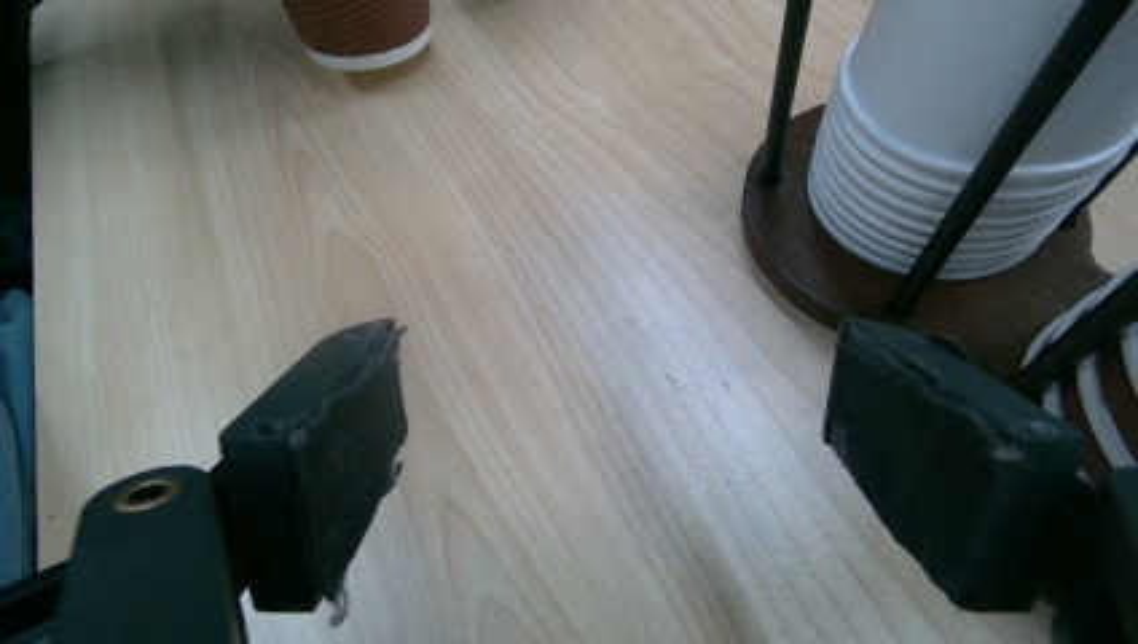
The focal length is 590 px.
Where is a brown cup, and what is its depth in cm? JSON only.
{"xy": [360, 33], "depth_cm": 25.9}
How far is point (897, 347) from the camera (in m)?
0.082
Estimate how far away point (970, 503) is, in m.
0.066
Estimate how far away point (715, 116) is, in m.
0.248
